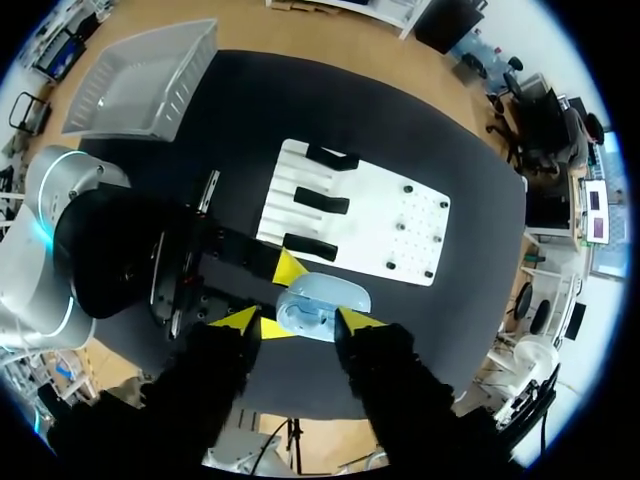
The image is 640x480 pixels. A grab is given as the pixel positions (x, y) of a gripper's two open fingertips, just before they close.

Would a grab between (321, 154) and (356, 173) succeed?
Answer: No

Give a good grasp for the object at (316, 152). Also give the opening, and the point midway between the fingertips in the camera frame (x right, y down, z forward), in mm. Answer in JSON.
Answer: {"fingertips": [[325, 175], [332, 148]], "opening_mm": 42, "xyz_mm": [31, -99, 279]}

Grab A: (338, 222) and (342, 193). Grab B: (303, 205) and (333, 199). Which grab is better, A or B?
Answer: A

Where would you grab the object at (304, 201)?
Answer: [[314, 217], [322, 187]]

